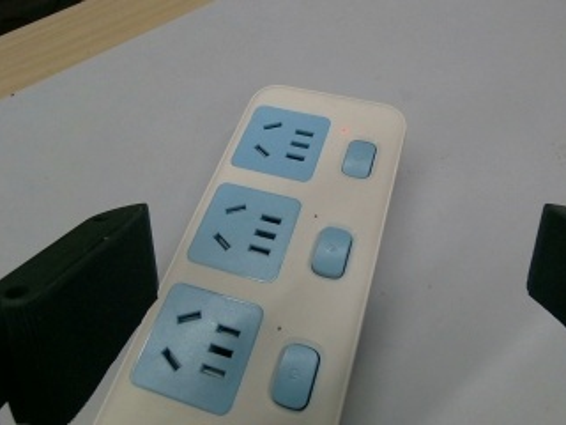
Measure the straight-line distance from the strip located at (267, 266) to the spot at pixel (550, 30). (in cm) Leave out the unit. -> 22.1
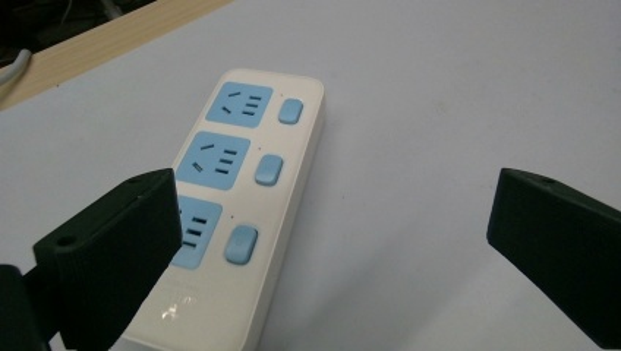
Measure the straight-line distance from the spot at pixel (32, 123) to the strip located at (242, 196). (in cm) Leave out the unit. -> 19.7
